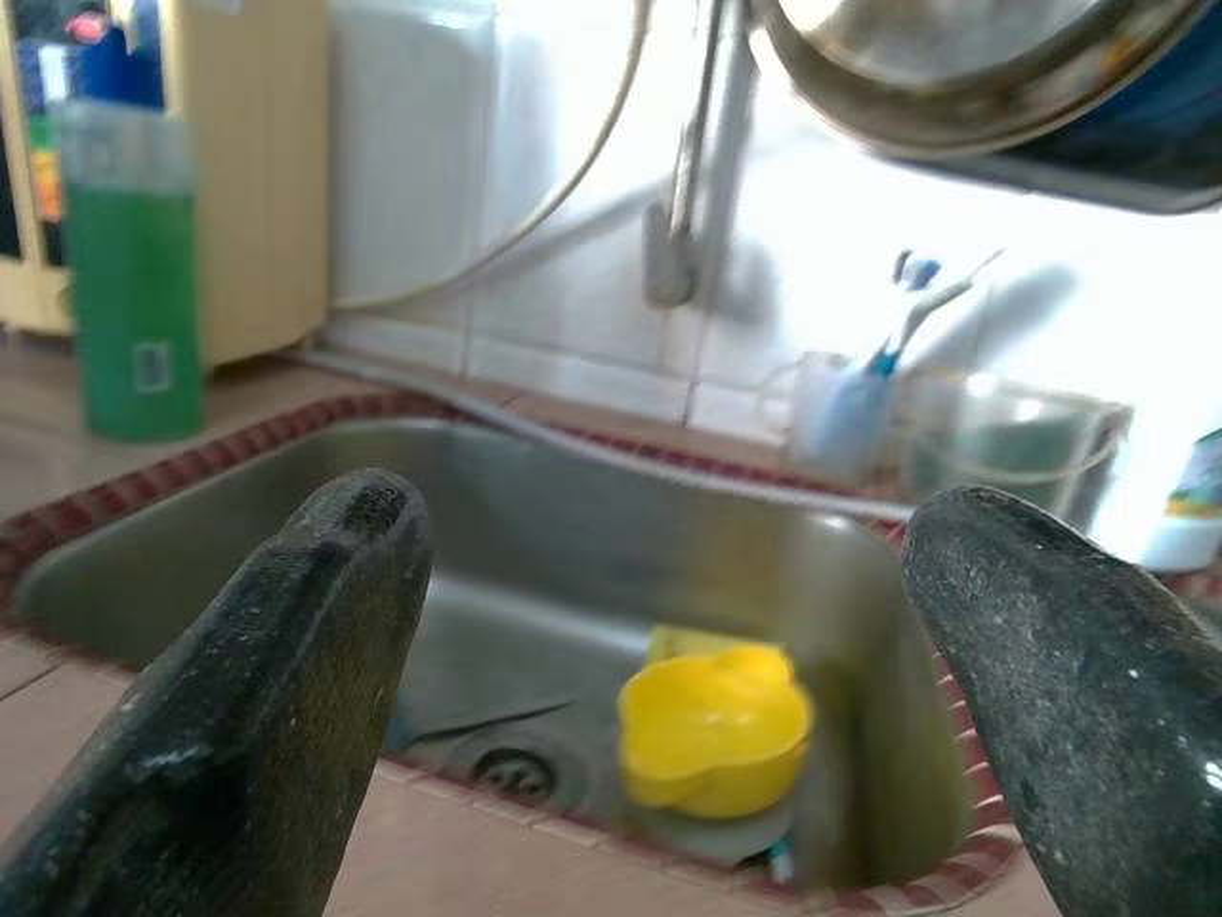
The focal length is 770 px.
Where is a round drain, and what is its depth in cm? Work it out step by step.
Pixel: (516, 774)
Edges: (478, 761), (554, 786)
Size in pixels = sqrt((554 - 478)**2 + (786 - 761)**2) = 80 px
Real size ~ 5.0 cm
Depth = focal length * real size / size in pixels = 770 * 5.0 / 80 = 48.1 cm
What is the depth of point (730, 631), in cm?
55.3
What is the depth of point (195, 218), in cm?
42.1
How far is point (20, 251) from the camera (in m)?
0.493
